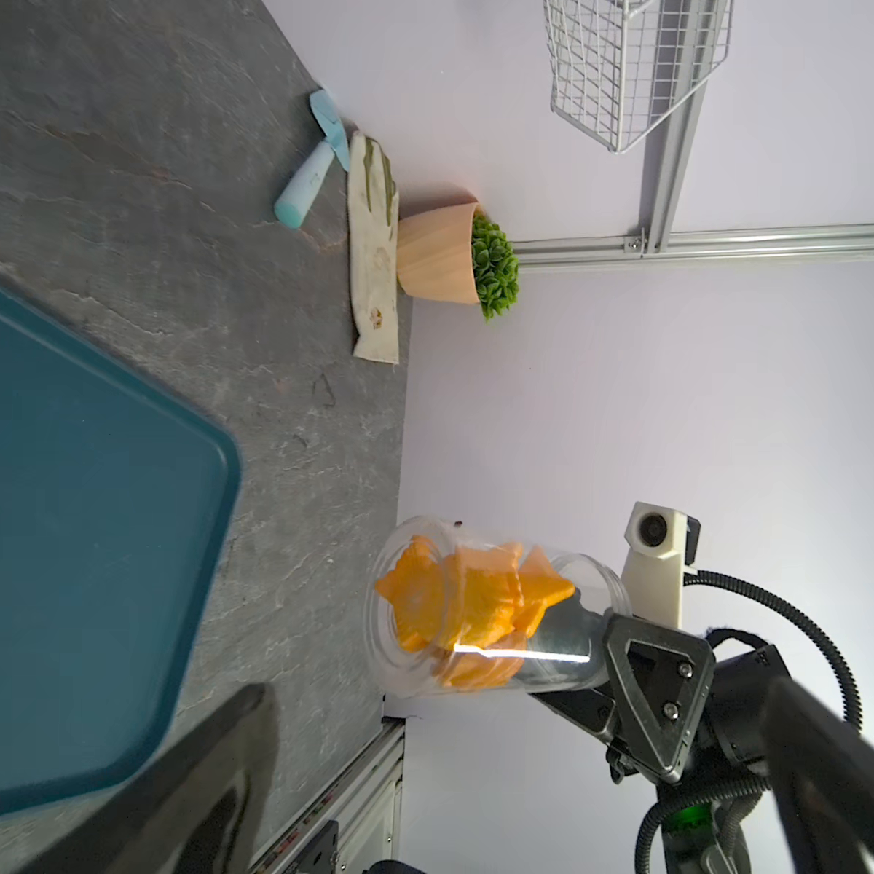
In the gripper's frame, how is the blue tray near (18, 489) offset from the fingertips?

24.7 centimeters to the left, 4.8 centimeters down, 14.6 centimeters forward

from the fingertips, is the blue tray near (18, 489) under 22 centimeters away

no

